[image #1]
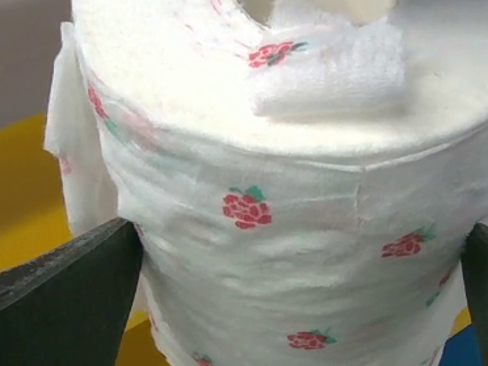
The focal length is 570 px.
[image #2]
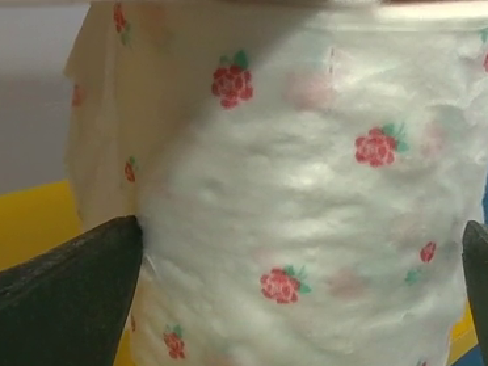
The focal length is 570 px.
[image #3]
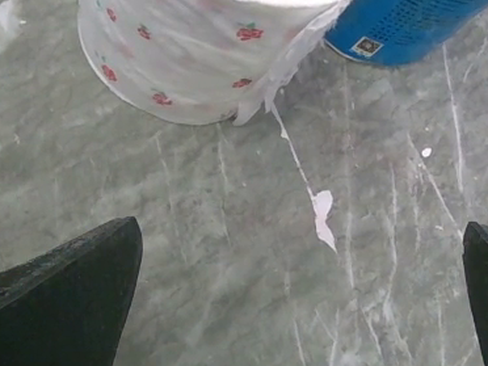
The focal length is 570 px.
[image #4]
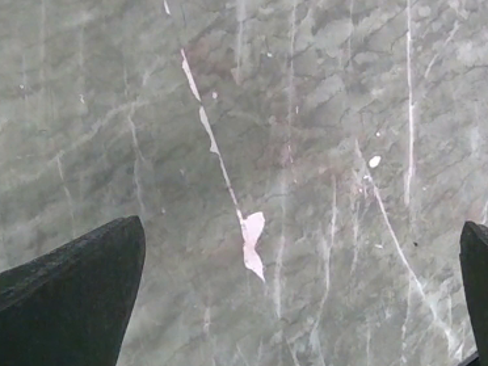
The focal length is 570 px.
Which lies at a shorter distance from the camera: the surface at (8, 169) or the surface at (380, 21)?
The surface at (8, 169) is in front.

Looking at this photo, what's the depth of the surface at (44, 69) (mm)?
Approximately 243 mm.

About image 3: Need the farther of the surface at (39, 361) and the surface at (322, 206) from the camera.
The surface at (322, 206) is the more distant one.

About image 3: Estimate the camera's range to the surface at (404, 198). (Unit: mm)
Around 319 mm.

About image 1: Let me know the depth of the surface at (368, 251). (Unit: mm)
That's 109 mm.

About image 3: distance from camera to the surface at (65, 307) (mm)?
About 112 mm.

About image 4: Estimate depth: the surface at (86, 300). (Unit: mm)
Roughly 119 mm.

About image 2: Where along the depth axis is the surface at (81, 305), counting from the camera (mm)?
119 mm.

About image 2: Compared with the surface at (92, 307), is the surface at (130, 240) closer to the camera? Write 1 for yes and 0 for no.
0

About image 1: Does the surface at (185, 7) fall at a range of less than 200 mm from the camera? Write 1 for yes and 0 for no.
1

